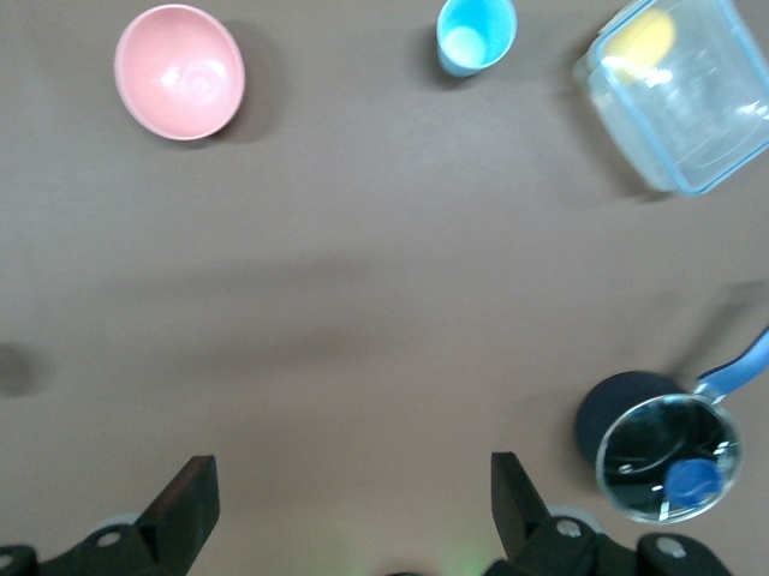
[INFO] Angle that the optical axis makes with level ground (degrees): 78
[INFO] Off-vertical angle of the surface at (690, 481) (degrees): 87
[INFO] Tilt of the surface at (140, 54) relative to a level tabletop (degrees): 53
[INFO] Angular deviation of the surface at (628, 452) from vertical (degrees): 75
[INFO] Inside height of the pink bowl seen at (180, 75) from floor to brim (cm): 4
